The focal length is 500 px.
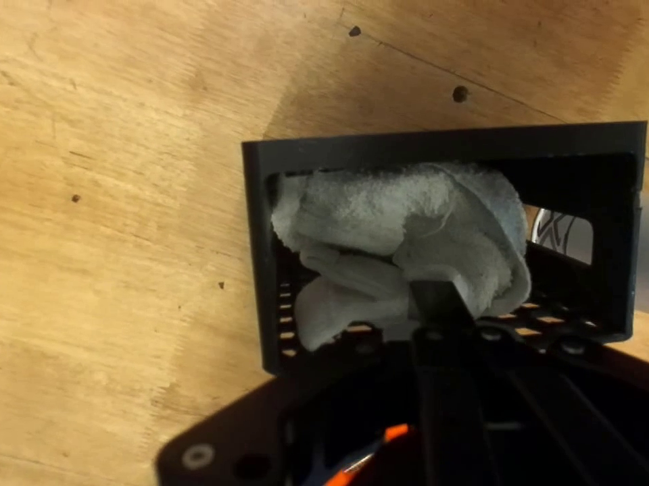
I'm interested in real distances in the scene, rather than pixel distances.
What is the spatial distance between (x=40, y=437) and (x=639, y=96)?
0.42 meters

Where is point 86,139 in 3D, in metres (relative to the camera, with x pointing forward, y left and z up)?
(0.275, 0.129, 0.056)

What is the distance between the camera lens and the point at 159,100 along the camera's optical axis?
0.900 ft

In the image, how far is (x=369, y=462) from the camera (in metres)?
0.09

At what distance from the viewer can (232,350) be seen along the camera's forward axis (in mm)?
305

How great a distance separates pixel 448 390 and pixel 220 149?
0.719 feet

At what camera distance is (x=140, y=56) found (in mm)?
269

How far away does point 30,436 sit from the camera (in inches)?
12.02

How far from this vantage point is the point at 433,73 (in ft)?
0.93

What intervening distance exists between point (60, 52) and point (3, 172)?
2.81 inches

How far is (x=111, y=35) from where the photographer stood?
266 millimetres

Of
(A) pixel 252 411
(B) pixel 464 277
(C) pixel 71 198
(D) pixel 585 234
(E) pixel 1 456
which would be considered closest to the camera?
(A) pixel 252 411

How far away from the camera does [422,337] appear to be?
125 millimetres

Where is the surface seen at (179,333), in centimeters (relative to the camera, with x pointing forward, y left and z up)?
(30.1, 8.7, -5.4)

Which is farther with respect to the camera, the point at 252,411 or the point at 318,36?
the point at 318,36

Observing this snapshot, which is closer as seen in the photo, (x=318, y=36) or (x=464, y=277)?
(x=464, y=277)

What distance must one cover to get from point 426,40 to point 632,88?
0.427 feet
